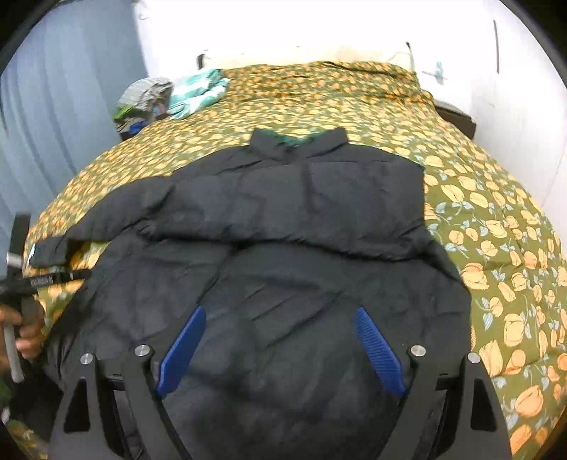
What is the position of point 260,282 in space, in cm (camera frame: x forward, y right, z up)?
(20.2, -1.9, -3.3)

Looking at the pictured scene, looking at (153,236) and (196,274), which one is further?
(153,236)

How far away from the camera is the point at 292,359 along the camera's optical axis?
146 millimetres

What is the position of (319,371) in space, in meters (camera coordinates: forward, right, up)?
(0.139, 0.028, -0.090)

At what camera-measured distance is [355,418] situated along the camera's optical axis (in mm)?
111

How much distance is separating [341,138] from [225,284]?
1.233ft

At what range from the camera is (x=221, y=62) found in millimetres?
1203

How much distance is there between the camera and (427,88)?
1.069 meters

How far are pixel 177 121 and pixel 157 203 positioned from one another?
0.945 meters

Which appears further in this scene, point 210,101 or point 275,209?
point 210,101

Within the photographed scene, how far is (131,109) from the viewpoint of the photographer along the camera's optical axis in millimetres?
1347

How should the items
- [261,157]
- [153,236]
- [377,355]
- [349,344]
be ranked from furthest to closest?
[261,157] > [153,236] > [349,344] > [377,355]

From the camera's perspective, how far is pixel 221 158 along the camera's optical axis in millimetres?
427

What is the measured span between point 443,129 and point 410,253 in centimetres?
68.2

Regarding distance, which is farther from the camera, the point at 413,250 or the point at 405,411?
the point at 413,250

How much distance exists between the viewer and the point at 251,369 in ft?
0.465

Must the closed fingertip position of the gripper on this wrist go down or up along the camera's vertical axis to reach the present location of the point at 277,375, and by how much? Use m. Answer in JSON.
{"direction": "down", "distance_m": 0.056}

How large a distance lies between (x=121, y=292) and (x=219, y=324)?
0.138 meters

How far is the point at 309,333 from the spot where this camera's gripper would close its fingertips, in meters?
0.049

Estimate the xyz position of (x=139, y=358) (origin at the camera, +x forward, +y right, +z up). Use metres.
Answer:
(0.063, -0.054, -0.043)

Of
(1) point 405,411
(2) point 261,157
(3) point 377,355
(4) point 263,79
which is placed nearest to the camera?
(1) point 405,411

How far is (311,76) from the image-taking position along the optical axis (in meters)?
1.012

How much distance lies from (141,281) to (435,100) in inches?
75.12

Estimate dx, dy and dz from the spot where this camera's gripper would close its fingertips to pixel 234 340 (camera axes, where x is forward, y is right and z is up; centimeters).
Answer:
(3.0, -3.8, -3.8)

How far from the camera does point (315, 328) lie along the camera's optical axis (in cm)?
16.4

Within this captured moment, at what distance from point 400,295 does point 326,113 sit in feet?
2.567

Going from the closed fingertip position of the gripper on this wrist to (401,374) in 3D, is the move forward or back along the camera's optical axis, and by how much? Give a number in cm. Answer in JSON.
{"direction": "back", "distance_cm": 7.0}
